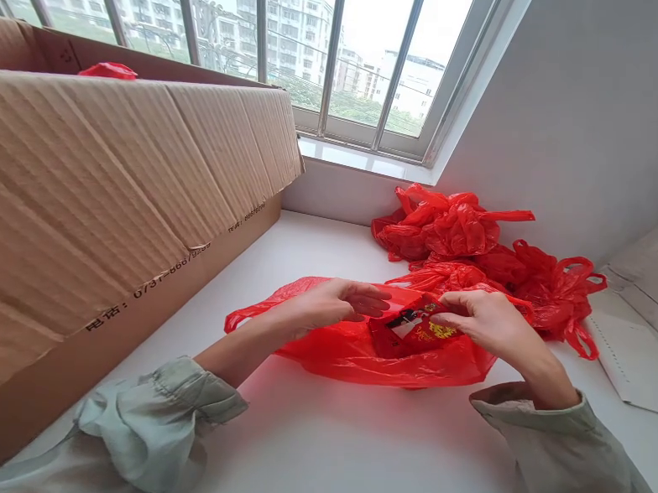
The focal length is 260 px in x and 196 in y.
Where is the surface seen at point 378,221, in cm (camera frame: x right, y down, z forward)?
(10.1, -6.7, 53.3)

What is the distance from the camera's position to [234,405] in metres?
0.212

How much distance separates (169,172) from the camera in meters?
0.231

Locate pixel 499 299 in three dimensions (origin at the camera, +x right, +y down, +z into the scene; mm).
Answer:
(162, 69, 223)

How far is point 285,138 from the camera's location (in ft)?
1.290

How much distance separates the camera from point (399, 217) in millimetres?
529

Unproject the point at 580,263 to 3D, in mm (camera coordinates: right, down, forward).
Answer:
(435, 40, 369)

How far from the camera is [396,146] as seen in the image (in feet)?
2.287

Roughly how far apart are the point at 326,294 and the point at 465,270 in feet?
0.805

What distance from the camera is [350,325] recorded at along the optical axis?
347 millimetres

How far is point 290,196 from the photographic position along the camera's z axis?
0.614 meters

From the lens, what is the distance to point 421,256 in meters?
0.483

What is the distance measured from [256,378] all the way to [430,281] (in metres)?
0.273

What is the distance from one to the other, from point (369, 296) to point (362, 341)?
0.270ft

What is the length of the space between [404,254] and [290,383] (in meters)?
0.322

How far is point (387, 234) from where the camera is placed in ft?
1.661

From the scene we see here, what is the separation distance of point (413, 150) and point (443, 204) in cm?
32.2
